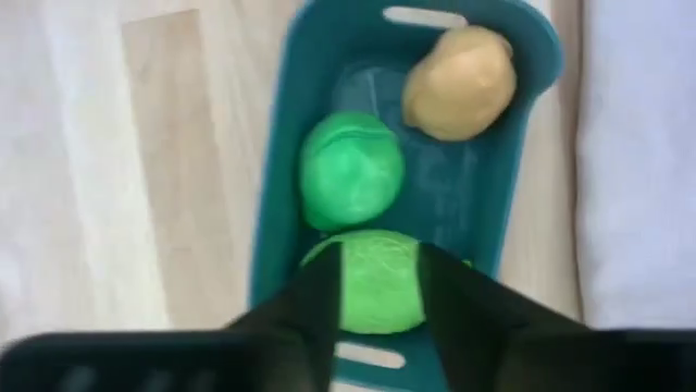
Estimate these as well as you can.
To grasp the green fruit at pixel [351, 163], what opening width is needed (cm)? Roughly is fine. 4 cm
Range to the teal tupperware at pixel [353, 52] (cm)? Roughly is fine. 17 cm
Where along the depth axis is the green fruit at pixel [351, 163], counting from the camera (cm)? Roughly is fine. 14 cm
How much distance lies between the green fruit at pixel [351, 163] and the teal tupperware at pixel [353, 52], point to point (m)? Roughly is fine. 0.06 m
